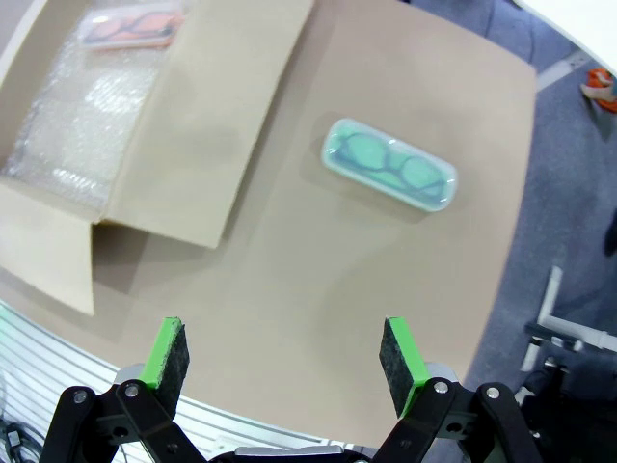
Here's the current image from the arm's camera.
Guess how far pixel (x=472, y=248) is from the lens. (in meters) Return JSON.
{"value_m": 0.412}
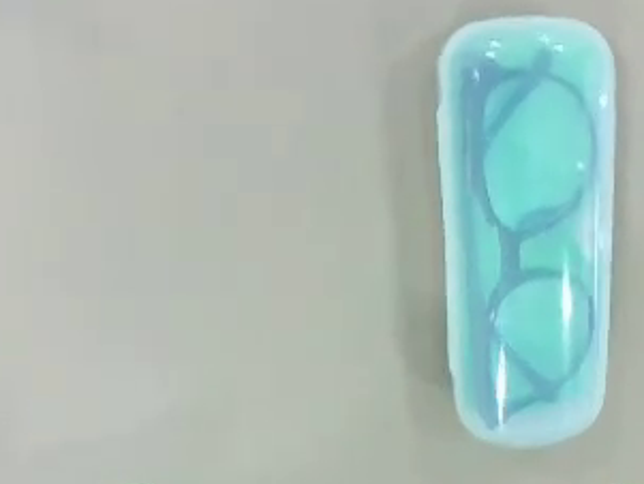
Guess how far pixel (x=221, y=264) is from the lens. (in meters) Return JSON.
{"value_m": 0.301}
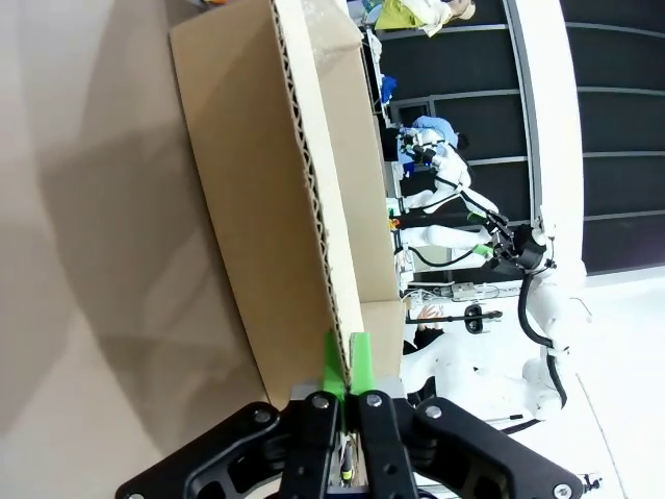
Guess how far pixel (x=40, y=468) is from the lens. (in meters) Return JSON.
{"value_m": 0.099}
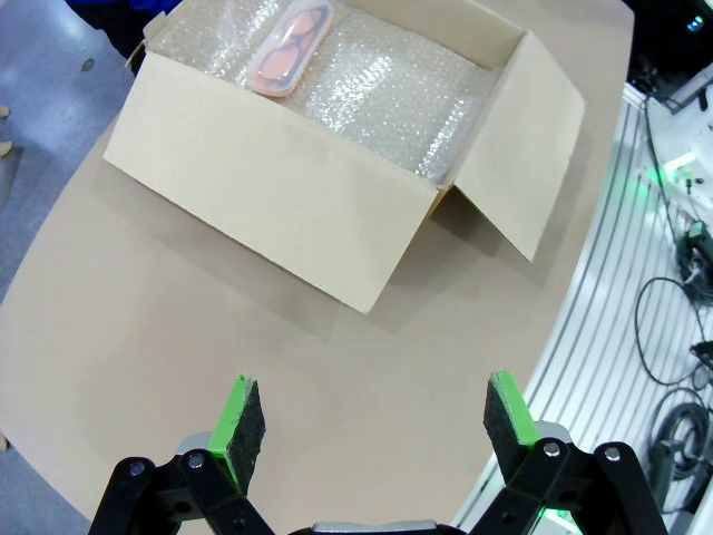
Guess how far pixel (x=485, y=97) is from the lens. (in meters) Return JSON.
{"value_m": 0.435}
